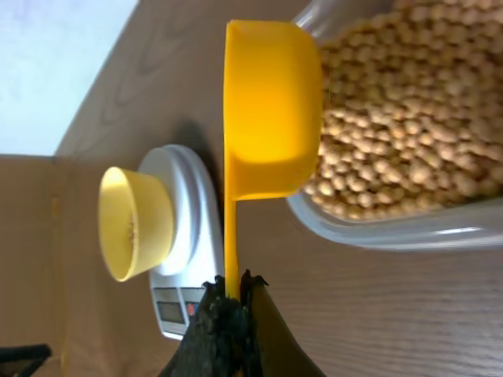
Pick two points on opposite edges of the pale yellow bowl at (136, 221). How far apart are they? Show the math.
Actual span ≈ 9.8 cm
Edge pixels: (136, 173), (136, 274)
Apparent span = 274 - 173 = 101 px
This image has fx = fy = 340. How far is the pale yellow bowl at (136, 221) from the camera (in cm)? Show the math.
Distance from the camera = focal length * actual span / apparent span = 340 * 9.8 / 101 = 33.0 cm
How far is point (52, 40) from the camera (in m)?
0.567
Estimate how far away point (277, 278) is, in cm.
28.4
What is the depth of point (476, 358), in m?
0.172
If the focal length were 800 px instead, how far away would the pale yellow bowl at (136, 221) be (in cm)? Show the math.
Distance from the camera = focal length * actual span / apparent span = 800 * 9.8 / 101 = 77.6 cm
